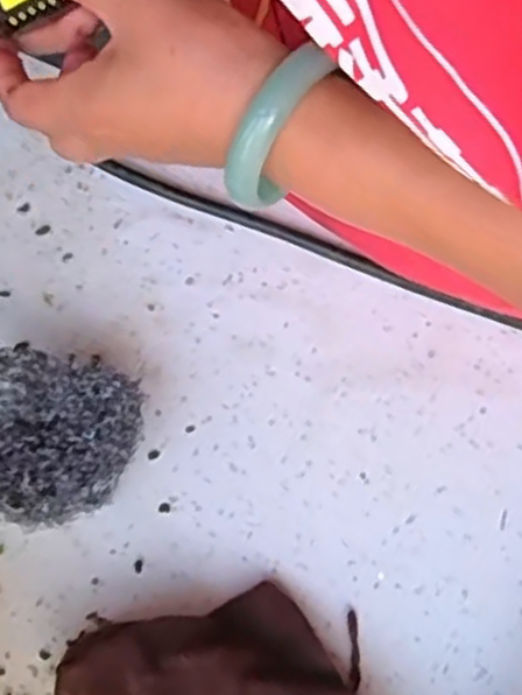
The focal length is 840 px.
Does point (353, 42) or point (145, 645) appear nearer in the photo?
point (353, 42)

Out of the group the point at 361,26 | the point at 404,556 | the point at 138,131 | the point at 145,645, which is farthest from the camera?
the point at 404,556

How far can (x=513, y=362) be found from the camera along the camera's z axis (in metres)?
0.448

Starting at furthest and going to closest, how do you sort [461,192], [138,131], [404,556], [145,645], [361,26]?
1. [404,556]
2. [145,645]
3. [138,131]
4. [461,192]
5. [361,26]

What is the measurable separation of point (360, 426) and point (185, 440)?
92 millimetres

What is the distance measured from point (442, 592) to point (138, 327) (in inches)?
8.26

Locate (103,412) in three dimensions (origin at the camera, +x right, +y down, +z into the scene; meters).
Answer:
(-0.077, 0.032, 0.405)

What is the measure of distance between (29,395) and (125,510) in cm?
7.5

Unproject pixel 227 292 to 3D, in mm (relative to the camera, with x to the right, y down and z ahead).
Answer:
(-18, -30, 463)

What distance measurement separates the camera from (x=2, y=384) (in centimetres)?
41.1

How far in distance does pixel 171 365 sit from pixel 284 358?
61 millimetres

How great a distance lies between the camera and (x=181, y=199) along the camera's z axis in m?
0.487

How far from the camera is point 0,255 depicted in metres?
0.476

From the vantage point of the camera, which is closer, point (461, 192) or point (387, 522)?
point (461, 192)

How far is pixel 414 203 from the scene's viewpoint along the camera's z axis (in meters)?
0.277

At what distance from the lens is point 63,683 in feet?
1.212

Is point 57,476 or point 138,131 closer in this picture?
point 138,131

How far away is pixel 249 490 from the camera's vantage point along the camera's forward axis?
42.6 cm

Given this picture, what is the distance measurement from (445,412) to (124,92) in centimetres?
23.9

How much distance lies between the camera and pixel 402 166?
274 millimetres

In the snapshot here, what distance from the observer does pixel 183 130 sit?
0.973 ft

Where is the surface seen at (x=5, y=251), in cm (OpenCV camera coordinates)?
(-14.6, -5.5, 47.6)

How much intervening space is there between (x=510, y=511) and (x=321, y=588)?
10.4cm
